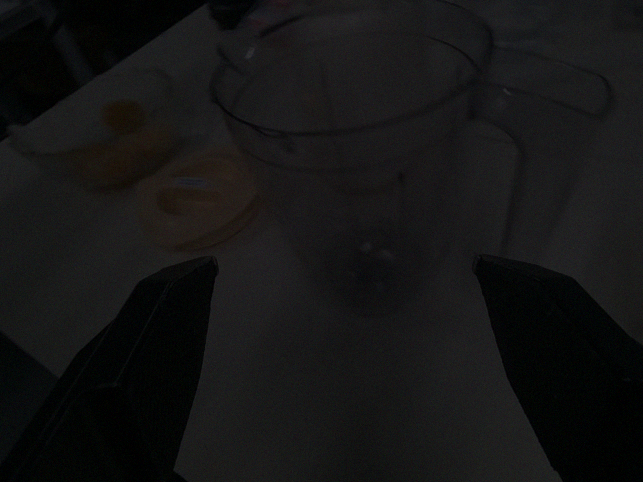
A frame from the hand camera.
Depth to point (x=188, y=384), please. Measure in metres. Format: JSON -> {"value_m": 0.077}
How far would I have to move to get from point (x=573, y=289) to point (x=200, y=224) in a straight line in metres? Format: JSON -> {"value_m": 0.334}
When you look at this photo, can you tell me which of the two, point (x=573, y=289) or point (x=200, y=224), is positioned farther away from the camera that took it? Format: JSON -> {"value": "point (x=200, y=224)"}
